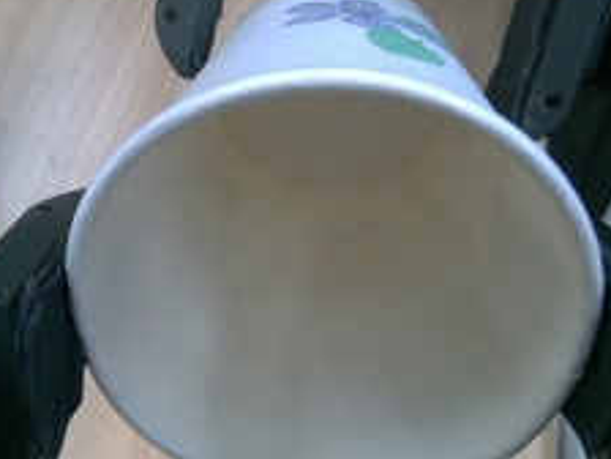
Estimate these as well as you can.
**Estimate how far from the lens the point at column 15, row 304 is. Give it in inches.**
That's 2.4 inches.

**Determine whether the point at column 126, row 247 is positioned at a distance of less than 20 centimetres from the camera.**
yep

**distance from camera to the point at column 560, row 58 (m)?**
I'd estimate 0.118 metres.

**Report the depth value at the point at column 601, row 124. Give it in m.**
It's about 0.323 metres away.

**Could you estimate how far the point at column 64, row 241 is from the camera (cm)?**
Maybe 7.6 centimetres.

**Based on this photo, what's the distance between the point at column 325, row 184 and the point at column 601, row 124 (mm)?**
Around 250 millimetres, point to point.

